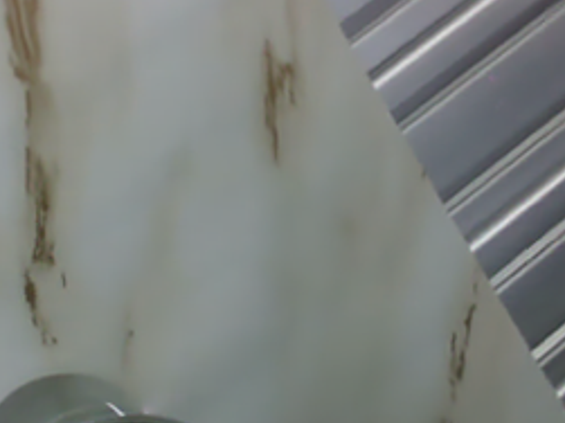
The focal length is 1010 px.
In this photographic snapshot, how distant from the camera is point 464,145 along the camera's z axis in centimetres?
41.2

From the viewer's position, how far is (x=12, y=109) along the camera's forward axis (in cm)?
33.2

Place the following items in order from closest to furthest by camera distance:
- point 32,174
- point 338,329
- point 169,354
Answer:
point 32,174 < point 169,354 < point 338,329

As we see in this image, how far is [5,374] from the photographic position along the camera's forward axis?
0.34m

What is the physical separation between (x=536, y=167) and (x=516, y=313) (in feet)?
0.20

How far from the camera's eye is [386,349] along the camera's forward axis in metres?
0.40

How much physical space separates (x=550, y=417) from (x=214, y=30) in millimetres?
216

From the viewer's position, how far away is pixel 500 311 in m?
0.42

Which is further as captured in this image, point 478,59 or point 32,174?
point 478,59

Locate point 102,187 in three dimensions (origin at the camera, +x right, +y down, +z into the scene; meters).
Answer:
(-0.062, -0.008, 0.348)

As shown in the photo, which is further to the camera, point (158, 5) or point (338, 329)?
point (338, 329)

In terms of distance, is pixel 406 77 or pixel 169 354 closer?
pixel 169 354

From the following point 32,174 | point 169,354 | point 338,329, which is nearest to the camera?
point 32,174

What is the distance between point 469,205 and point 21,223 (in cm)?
17.9

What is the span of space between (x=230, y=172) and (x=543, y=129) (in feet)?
0.45

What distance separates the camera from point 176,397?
366 millimetres

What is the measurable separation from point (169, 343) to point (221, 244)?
41 millimetres

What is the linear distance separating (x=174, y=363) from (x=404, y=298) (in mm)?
96

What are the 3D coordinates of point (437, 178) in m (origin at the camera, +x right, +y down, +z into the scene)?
(0.060, -0.012, 0.408)

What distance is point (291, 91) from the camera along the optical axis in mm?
376

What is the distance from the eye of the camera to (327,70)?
0.38 meters

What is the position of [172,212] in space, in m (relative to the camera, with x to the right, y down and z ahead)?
(-0.039, 0.000, 0.359)

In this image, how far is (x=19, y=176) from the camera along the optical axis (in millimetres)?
335
